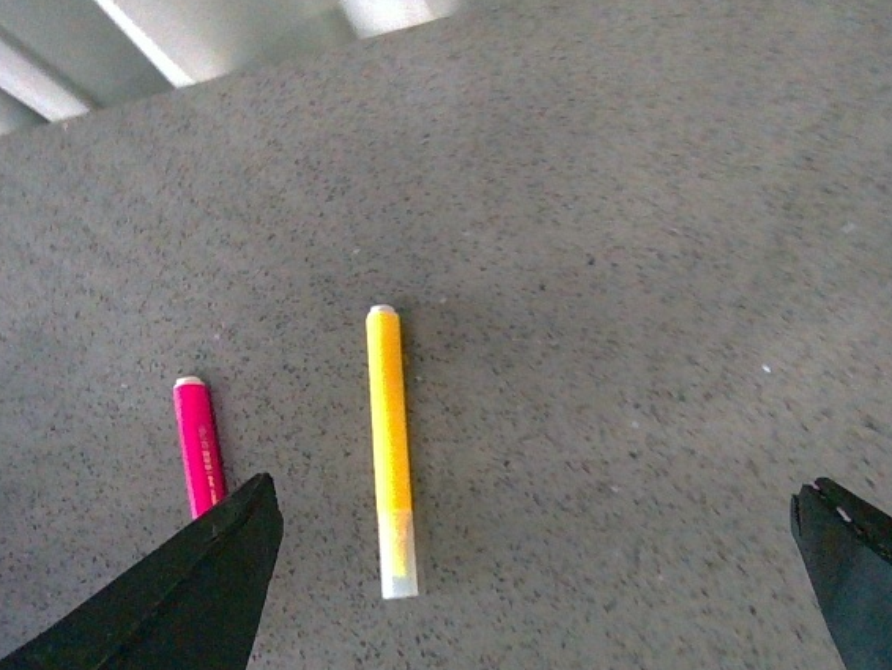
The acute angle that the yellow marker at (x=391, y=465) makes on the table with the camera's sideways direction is 85 deg.
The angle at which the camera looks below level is 63 deg.
